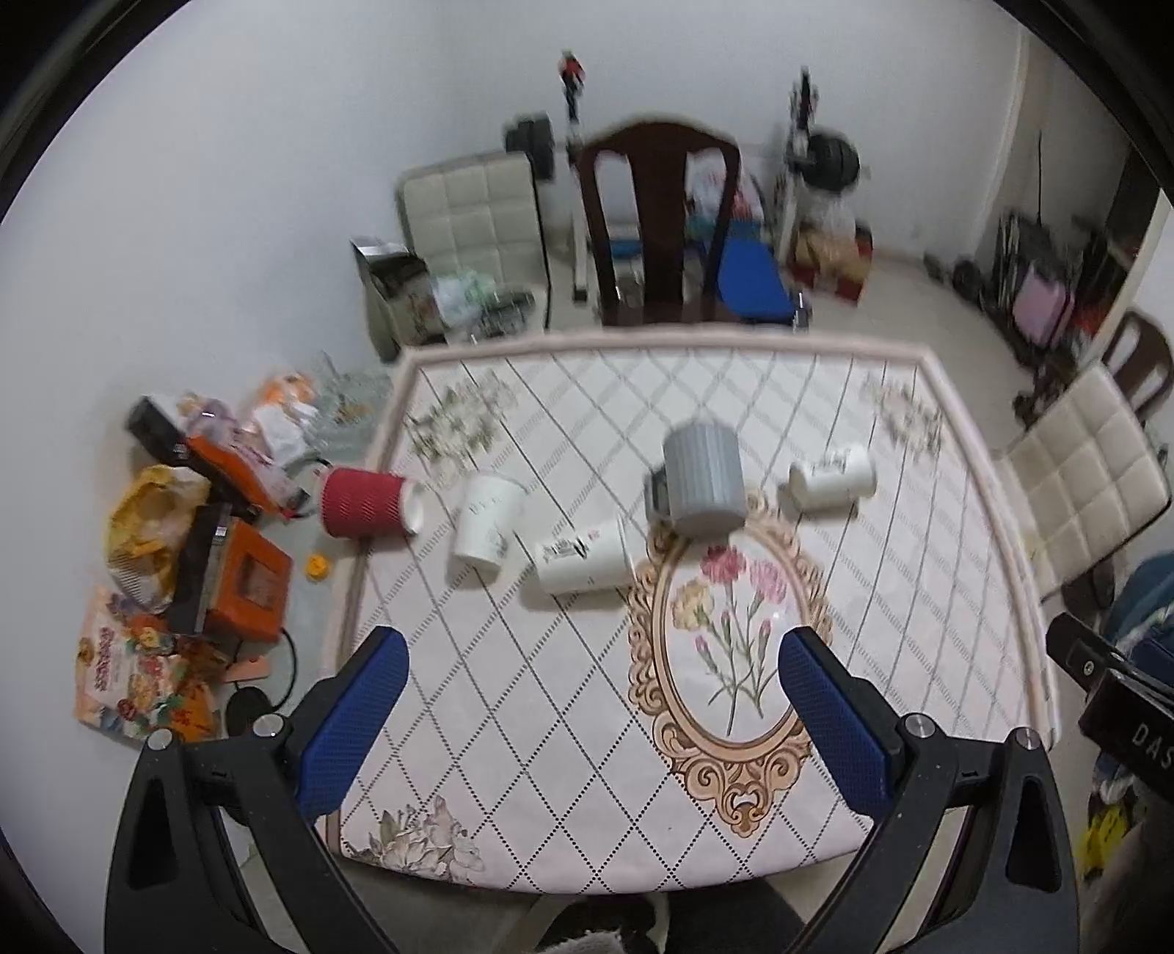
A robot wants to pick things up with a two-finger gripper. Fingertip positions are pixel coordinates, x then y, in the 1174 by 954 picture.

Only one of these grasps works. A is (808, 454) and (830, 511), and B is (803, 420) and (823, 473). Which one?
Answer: A

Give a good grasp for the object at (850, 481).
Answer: [[820, 451], [842, 508]]

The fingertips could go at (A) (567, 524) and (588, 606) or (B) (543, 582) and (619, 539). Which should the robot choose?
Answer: A

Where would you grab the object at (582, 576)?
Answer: [[580, 520], [585, 603]]

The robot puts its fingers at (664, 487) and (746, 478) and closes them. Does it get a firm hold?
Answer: Yes

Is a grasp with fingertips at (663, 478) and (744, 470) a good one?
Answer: Yes

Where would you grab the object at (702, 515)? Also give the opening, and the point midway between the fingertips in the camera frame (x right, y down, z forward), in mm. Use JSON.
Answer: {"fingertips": [[662, 479], [745, 478]], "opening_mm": 90, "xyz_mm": [119, -20, 459]}

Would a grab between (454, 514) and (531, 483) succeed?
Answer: Yes

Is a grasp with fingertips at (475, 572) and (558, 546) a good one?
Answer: No

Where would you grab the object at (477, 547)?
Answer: [[451, 535], [531, 510]]

